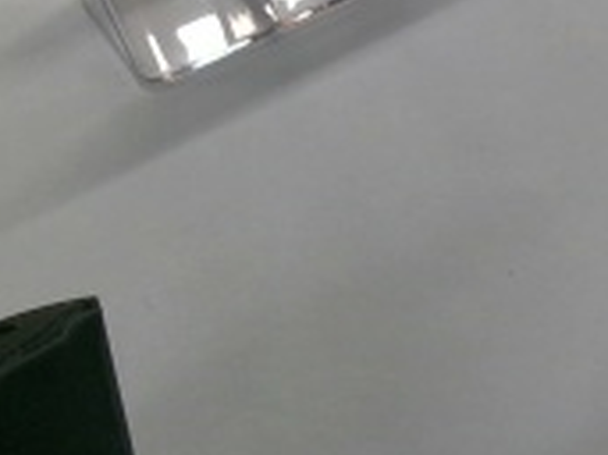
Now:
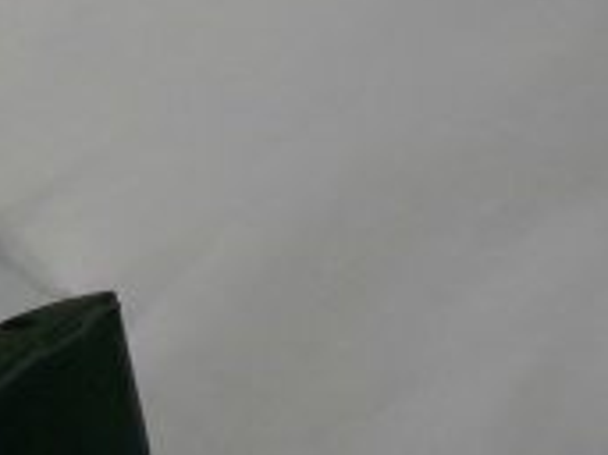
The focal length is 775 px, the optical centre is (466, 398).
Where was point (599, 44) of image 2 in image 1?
out of view
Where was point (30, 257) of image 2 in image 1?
out of view
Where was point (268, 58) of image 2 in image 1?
out of view
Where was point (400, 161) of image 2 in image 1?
out of view
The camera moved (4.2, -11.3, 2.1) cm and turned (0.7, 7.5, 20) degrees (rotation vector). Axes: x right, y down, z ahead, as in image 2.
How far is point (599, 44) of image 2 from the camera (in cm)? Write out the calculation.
Same point in image 1: out of view, so can't triangulate
Estimated depth ≈ 26.9 cm
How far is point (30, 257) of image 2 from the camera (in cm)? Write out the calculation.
Same point in image 1: out of view, so can't triangulate
Estimated depth ≈ 24.5 cm
